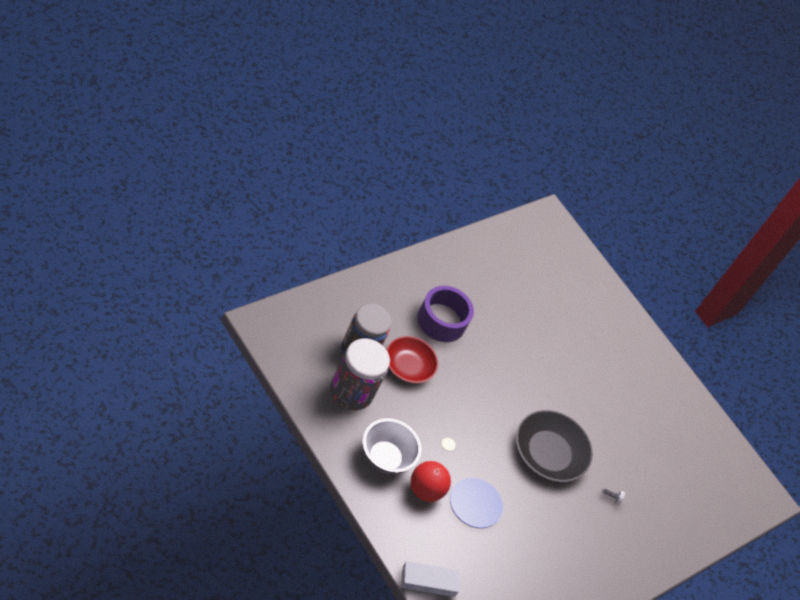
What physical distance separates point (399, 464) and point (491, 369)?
290 mm

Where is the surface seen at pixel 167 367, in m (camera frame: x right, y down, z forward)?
(-0.555, 0.161, 3.311)

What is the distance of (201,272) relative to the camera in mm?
3501

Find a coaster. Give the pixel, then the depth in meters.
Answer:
(476,503), 2.353 meters

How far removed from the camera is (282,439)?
3.286 meters

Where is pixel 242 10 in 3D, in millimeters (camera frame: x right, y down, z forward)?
(-465, -855, 4097)

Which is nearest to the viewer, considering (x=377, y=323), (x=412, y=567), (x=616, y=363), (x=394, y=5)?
(x=412, y=567)

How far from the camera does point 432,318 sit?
8.209 feet

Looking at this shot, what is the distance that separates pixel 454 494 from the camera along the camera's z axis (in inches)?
92.56

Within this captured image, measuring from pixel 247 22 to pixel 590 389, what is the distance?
1963 mm

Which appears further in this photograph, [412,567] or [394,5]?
[394,5]

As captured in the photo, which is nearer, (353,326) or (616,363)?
(353,326)

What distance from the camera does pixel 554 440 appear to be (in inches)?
97.49

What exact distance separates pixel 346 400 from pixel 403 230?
1.456 meters

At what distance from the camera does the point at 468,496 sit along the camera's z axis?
235.7 cm

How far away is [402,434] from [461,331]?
25.8cm

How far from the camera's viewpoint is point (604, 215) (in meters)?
4.031

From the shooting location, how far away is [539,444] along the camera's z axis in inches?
96.93
